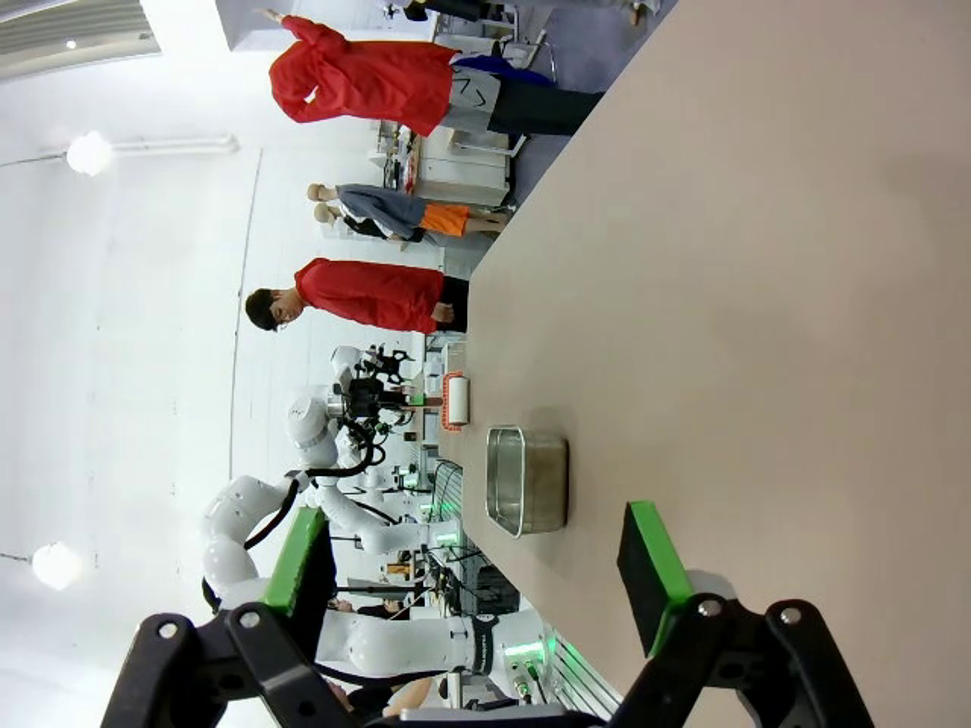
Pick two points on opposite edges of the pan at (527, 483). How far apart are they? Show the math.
Actual size ~ 11.4 cm
Edges: (527, 429), (527, 534)
Size in the image = 534 - 429 = 105 px
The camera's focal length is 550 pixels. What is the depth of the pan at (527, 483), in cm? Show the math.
Distance = focal length * actual size / size in the image = 550 * 11.4 / 105 = 59.7 cm
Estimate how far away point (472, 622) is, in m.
1.025
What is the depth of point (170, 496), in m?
3.990
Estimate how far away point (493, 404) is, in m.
0.988
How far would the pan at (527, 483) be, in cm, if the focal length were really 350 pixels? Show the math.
Distance = focal length * actual size / size in the image = 350 * 11.4 / 105 = 38.0 cm
